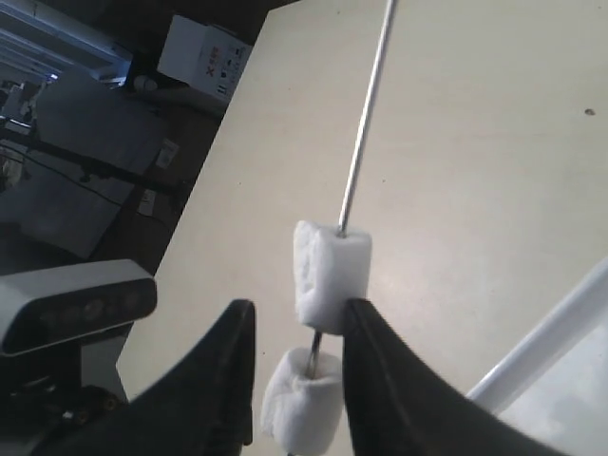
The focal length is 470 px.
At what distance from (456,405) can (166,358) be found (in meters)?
0.704

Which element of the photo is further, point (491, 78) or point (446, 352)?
point (491, 78)

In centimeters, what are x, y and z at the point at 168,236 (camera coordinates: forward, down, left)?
(175.7, 10.4, 50.3)

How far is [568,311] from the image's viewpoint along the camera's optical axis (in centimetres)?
27.5

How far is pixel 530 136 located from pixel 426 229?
0.106 m

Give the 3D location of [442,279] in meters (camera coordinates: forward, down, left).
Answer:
(0.363, 0.055, -0.108)

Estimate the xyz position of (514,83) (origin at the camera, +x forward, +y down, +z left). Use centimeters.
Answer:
(37.3, -9.9, -16.7)

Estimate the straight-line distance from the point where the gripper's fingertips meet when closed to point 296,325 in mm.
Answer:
376

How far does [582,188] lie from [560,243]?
0.038 m

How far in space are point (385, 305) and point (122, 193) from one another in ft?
5.186

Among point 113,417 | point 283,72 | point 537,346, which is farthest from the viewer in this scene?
point 283,72

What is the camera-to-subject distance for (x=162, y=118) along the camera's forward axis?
195.7 centimetres

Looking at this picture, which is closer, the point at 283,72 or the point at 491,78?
the point at 491,78

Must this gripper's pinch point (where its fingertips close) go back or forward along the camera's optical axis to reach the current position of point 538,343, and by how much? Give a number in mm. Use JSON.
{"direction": "forward", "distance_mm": 163}

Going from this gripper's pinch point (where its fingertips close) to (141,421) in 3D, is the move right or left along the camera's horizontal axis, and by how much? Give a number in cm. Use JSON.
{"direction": "left", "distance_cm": 2.2}

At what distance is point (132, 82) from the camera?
1.983 m

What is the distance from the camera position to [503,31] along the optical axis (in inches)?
15.73

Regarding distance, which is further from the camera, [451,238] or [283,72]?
[283,72]

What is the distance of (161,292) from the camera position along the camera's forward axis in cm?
82.4

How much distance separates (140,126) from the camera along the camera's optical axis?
74.45 inches

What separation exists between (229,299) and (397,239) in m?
0.288

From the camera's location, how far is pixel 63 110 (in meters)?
1.787

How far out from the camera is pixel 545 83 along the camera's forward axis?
0.350 m

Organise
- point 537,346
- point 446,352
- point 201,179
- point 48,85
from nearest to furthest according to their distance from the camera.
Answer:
point 537,346, point 446,352, point 201,179, point 48,85

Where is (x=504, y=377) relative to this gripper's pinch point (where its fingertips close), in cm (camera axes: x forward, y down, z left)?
(17.2, 7.3, -12.6)

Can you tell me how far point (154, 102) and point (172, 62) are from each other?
46.3 cm

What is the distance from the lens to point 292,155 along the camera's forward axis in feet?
2.015
